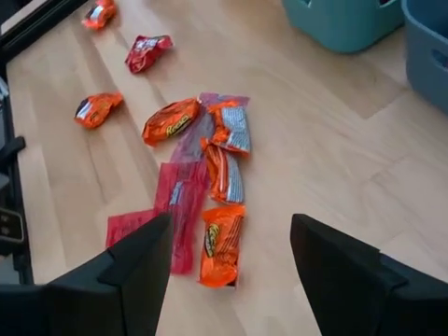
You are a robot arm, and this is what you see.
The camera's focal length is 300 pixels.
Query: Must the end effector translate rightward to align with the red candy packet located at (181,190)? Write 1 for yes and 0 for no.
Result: 0
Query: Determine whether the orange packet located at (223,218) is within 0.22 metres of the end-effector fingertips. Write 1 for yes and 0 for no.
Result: 1
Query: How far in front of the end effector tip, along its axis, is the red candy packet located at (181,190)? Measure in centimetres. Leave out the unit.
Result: 18.1
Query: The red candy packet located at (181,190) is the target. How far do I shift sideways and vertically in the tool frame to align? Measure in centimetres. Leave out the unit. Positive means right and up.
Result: (-3.4, -7.0)
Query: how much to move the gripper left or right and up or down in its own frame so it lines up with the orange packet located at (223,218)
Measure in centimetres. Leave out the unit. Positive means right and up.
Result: (0.5, -7.5)
